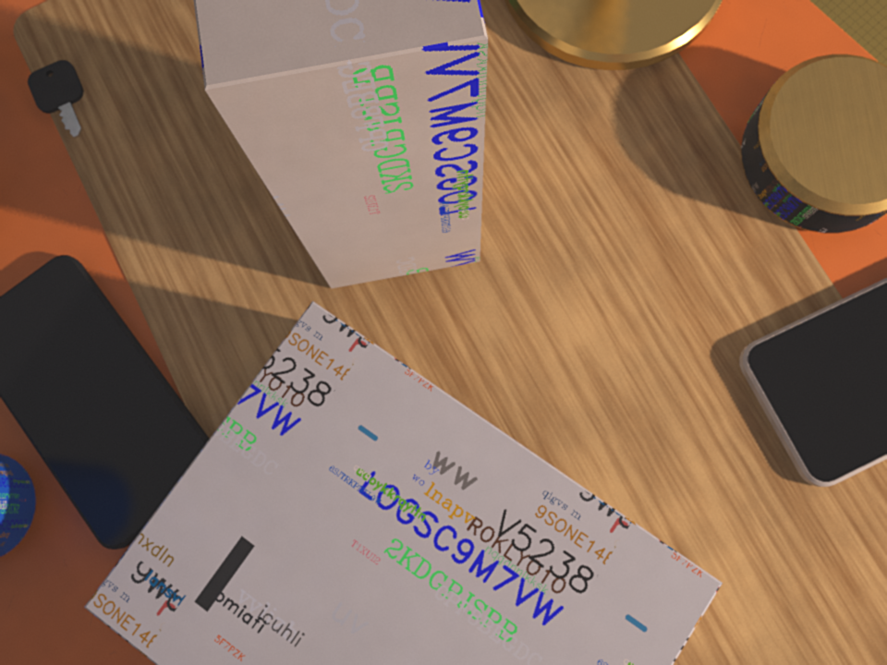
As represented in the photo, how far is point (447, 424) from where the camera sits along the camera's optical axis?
348mm

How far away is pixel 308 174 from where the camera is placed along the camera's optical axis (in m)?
0.284

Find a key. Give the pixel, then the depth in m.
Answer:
(58,92), 0.448 m

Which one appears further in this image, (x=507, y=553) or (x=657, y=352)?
(x=657, y=352)

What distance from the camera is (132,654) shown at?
0.389m

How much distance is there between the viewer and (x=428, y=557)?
33.7 centimetres

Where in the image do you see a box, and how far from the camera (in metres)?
[388,536], 0.339 metres

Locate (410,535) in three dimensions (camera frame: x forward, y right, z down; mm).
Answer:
(339, -14, 84)

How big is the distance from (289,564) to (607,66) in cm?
29.9

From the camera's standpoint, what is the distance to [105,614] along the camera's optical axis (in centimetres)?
33.6

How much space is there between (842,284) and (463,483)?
0.225 m

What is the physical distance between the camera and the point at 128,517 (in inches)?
15.49

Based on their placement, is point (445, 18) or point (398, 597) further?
point (398, 597)

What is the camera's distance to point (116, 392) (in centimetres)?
40.7

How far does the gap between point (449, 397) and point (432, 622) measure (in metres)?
0.092

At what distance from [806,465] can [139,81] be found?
40.1cm

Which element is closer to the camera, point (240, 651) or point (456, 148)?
point (456, 148)

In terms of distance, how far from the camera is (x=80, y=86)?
0.449m

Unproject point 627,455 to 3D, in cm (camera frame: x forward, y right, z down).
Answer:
(40.0, 9.0, 6.0)
